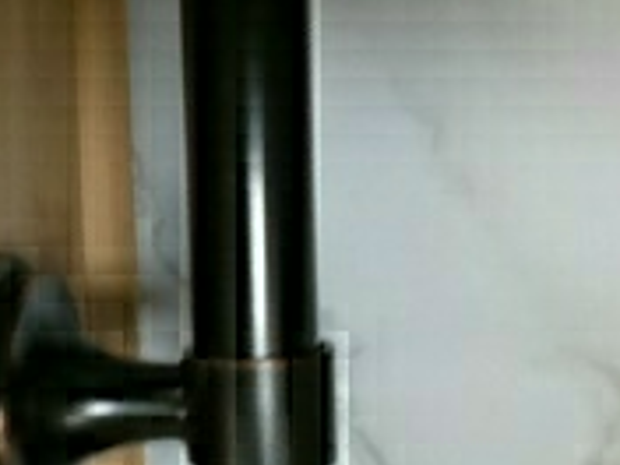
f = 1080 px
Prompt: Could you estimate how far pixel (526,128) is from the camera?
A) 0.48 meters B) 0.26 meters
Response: B)

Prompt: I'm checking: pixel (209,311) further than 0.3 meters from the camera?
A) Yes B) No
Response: B)

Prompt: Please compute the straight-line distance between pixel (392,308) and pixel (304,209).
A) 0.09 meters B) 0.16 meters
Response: A)

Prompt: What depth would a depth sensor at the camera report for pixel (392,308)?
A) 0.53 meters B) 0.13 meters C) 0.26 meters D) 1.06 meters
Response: C)

